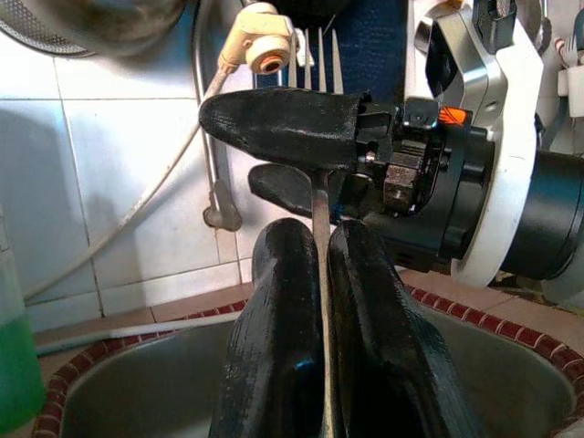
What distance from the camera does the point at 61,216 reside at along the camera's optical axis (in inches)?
17.08

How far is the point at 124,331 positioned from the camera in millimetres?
409

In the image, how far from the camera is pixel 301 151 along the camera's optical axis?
12.3 centimetres

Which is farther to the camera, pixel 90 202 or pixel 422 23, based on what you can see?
pixel 422 23

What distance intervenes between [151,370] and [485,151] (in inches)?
16.48

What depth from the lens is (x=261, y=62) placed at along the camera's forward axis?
332 millimetres

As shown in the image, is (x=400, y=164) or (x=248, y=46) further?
(x=248, y=46)

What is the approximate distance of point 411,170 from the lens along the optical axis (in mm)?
111

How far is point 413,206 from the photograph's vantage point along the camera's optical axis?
11.8 centimetres

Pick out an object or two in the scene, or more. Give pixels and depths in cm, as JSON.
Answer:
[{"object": "silver metal fork", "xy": [319, 205], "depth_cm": 11.6}]

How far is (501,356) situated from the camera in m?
0.371

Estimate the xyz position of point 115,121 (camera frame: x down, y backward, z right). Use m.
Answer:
(-0.123, -0.455, -0.223)

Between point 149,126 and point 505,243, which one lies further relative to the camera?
point 149,126

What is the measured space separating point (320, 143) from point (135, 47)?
368 millimetres

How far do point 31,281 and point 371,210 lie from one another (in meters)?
0.447

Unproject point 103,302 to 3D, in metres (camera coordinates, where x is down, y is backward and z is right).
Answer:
(0.104, -0.463, -0.242)

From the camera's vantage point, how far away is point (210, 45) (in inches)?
19.04

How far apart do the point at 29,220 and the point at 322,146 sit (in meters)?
0.434
